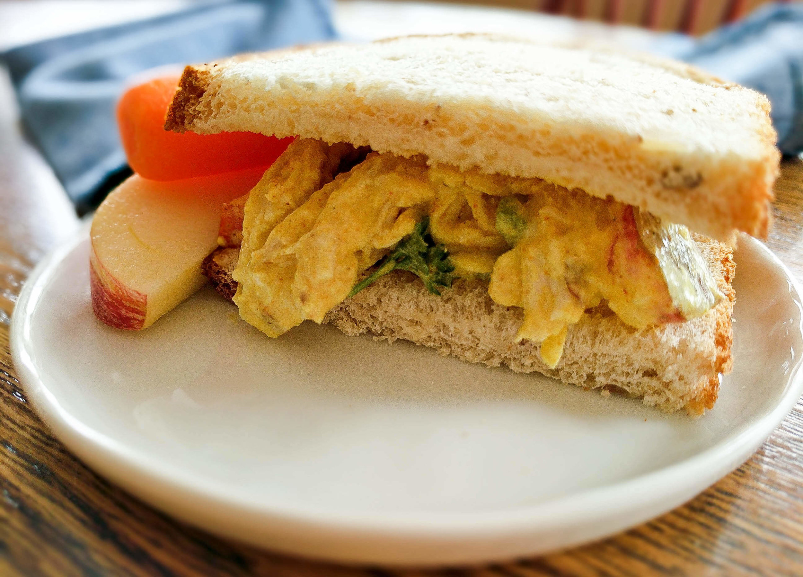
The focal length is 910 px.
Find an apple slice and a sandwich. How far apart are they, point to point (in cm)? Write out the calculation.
Apple slice: at (156, 244), depth ≈ 20.1 cm
Sandwich: at (497, 203), depth ≈ 18.4 cm
Gap in the image plane ≈ 7.4 cm
Depth gap = 20.1 - 18.4 = 1.7 cm
Distance = √(gap in the image plane² + depth gap²) = √(7.4² + 1.7²) = 7.6 cm
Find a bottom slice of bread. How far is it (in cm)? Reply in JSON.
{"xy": [585, 349], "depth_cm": 17.8}
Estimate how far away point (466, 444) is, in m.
0.163
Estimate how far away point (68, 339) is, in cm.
18.8
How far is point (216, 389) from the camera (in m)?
0.177
